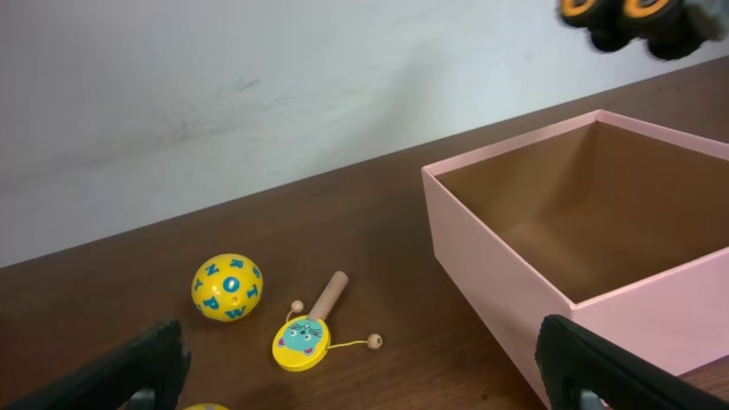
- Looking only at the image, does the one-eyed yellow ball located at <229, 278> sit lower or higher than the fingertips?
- The one-eyed yellow ball located at <229, 278> is higher in the image.
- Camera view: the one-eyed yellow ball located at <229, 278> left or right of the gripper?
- That's left.
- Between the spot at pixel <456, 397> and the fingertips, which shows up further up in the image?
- In the image, the fingertips appear further up.
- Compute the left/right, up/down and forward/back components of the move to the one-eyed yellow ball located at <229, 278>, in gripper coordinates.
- It's 122 millimetres to the left, 132 millimetres down and 198 millimetres forward.
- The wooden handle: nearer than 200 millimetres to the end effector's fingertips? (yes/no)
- no
